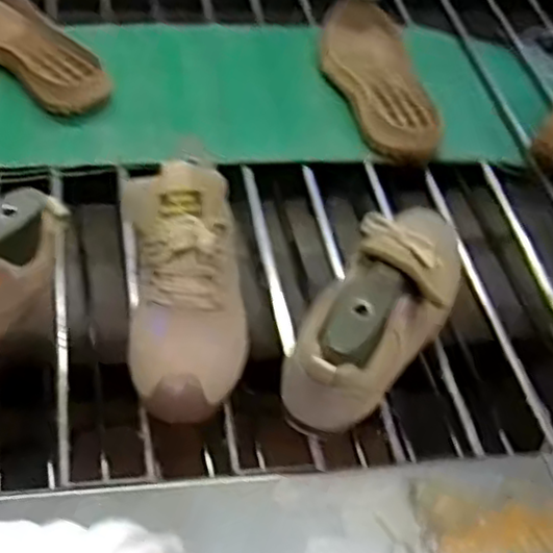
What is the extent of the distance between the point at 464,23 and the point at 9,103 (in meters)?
0.660

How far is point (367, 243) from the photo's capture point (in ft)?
1.982

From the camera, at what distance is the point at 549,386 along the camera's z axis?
3.649ft

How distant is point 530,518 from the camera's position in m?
0.553

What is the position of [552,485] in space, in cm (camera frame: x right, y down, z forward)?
(21.4, 16.7, 57.7)

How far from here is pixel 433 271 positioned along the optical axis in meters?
0.597

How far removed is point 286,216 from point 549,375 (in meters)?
0.497

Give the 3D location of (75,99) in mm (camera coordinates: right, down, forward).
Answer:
(-239, -202, 870)

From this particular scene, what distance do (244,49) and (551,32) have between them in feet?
1.571

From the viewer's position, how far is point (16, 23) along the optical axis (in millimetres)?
936

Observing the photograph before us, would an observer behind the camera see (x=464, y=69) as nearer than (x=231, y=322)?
No

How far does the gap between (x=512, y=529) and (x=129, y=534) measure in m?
0.316

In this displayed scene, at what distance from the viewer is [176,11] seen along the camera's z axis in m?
1.097

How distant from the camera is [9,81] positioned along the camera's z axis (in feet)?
2.897

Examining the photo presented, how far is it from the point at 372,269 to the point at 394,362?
7.8 centimetres

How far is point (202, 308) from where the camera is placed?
599 millimetres

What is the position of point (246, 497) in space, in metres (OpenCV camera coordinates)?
(-0.021, 0.163, 0.511)

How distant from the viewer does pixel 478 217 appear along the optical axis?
4.594 feet

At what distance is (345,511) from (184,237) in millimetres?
248
